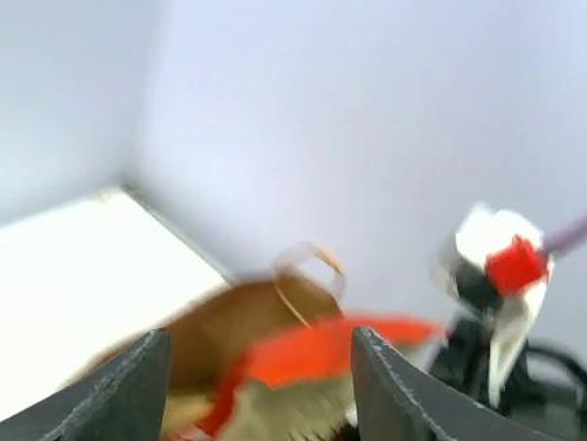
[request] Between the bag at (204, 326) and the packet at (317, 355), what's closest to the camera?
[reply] packet
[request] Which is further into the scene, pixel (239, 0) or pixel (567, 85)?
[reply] pixel (239, 0)
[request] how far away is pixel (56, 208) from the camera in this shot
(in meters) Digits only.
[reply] 0.822
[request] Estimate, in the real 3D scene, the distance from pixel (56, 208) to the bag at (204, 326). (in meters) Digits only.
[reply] 0.489
